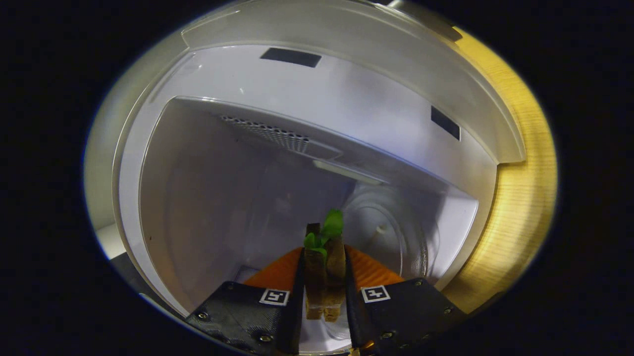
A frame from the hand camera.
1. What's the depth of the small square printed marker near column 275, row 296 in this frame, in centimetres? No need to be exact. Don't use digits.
Six centimetres
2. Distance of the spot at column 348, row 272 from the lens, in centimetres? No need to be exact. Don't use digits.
Nine centimetres
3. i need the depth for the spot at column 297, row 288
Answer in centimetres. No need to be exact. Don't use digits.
Seven centimetres
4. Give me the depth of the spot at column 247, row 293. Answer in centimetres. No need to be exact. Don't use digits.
Six centimetres
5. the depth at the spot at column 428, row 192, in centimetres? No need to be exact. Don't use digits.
Eleven centimetres
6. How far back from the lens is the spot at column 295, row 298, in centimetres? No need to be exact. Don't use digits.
Six centimetres
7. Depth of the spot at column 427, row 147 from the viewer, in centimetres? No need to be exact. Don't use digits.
Six centimetres
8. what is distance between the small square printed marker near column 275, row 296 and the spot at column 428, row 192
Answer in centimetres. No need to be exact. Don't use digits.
Thirteen centimetres
